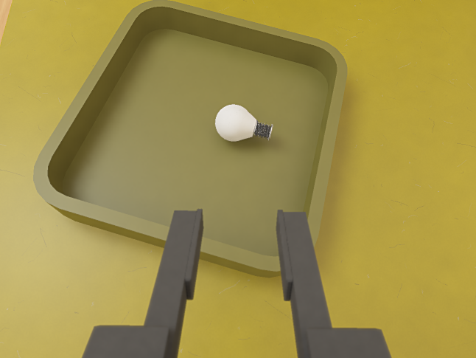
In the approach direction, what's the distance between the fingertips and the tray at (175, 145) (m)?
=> 0.115m along the approach axis.
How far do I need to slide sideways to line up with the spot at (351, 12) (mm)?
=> From here, 102mm right.
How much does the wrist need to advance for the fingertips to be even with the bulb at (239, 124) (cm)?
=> About 10.9cm along the axis.
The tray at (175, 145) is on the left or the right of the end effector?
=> Pretty sure it's left.
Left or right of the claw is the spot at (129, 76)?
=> Pretty sure it's left.
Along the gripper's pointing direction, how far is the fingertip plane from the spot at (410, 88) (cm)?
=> 17.9cm or so.
